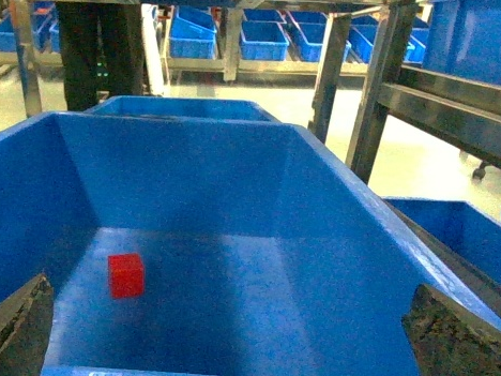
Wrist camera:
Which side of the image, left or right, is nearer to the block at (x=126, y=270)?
Left.
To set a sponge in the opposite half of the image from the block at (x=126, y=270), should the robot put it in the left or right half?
Right.
